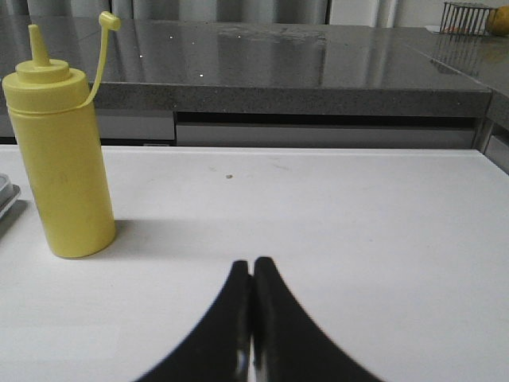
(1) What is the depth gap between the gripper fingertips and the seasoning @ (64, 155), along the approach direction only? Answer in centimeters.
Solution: Approximately 20.6 centimeters.
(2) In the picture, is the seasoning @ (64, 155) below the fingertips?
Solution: No.
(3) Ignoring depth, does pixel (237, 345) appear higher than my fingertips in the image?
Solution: No.
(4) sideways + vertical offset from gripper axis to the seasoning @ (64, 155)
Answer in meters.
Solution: 0.155 meters to the left, 0.021 meters down.
